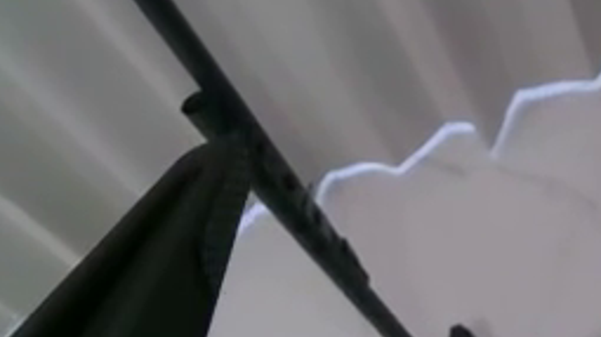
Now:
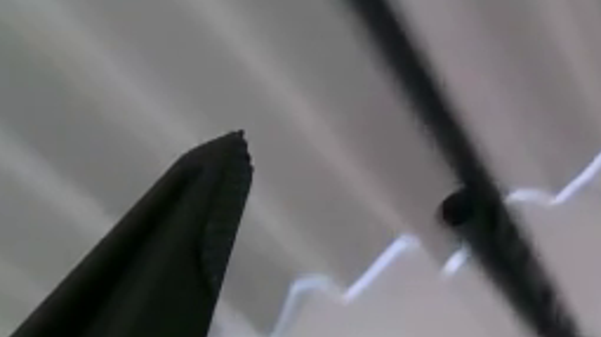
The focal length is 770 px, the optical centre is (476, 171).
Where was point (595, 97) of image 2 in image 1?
[430, 76]
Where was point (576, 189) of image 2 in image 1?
[416, 161]
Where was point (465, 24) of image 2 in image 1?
[307, 2]
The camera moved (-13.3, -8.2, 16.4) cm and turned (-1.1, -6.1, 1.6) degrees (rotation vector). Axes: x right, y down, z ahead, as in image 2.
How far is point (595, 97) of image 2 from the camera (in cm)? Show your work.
In image 1: (430, 76)
Lens distortion: small
Corrected for the turn = (430, 76) rotated by (1.1, 6.1, -1.6) degrees = (509, 61)
Parallax in x = 509 - 595 = -86 px
Pixels from centre = 509 - 476 = 33 px
Depth = (focal length × move right - pixels from centre × move ahead) / parallax = (770 × (-13.3) - 33 × 16.4) / (-86) = (-10241 - 541.2) / (-86) = -10782.2 / (-86) = 125.4 cm
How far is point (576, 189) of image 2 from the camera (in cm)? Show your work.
In image 1: (416, 161)
Lens distortion: small
Corrected for the turn = (416, 161) rotated by (1.1, 6.1, -1.6) degrees = (498, 147)
Parallax in x = 498 - 576 = -78 px
Pixels from centre = 498 - 476 = 22 px
Depth = (focal length × move right - pixels from centre × move ahead) / parallax = (770 × (-13.3) - 22 × 16.4) / (-78) = (-10241 - 360.8) / (-78) = -10601.8 / (-78) = 135.9 cm
